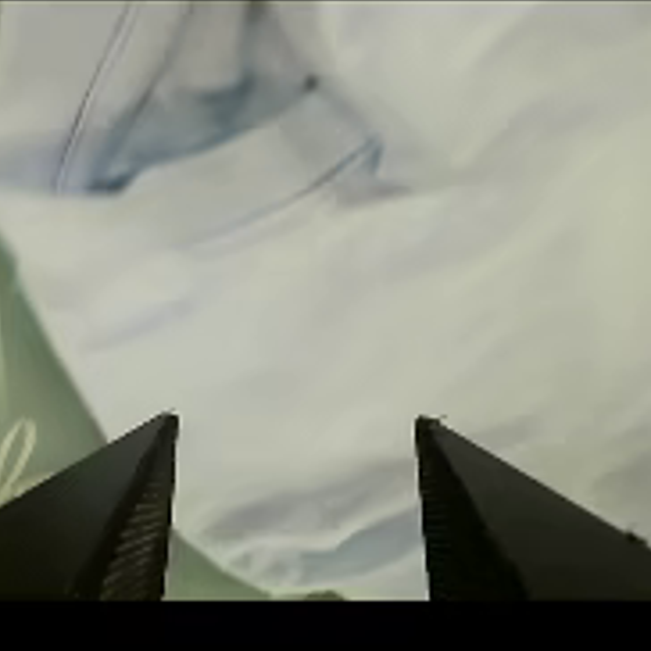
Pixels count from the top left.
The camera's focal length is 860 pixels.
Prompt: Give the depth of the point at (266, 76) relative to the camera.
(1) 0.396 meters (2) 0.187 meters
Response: 2

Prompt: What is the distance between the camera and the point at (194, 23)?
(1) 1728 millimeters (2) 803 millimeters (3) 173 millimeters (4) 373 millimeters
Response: 3

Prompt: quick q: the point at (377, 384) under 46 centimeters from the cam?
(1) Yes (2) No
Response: 1

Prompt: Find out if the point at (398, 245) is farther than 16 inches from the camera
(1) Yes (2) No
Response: 2

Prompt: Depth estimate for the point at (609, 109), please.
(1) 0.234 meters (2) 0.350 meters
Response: 1

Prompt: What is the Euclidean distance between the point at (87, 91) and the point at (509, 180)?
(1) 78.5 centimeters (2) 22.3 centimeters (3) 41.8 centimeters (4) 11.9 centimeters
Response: 4

